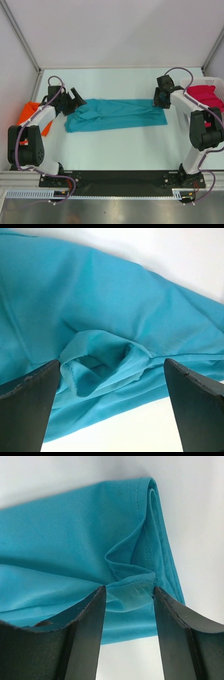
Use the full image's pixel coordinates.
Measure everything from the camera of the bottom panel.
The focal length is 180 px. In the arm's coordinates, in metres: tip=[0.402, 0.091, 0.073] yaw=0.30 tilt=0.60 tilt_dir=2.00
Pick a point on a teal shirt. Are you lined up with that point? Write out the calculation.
Teal shirt: at (49, 549)
Spot straight below the gripper: (133, 571)
Offset right in the image ≈ -0.095 m
Offset up in the image ≈ 0.021 m
Image right, in the arm's axes = (cos(yaw), sin(yaw)) = (cos(0.30), sin(0.30)) = (0.955, 0.296)
Image up, in the arm's axes = (-sin(yaw), cos(yaw)) = (-0.296, 0.955)
Move = offset right × image right + offset up × image up = -0.095 × (0.955, 0.296) + 0.021 × (-0.296, 0.955) = (-0.097, -0.008) m
New position = tip + move = (0.402, 0.091) + (-0.097, -0.008) = (0.305, 0.083) m
Distance to move = √((-0.097)² + (-0.008)²) = 0.097 m
Lined up (within 0.02 m)? 0.097 ≥ 0.02, so no
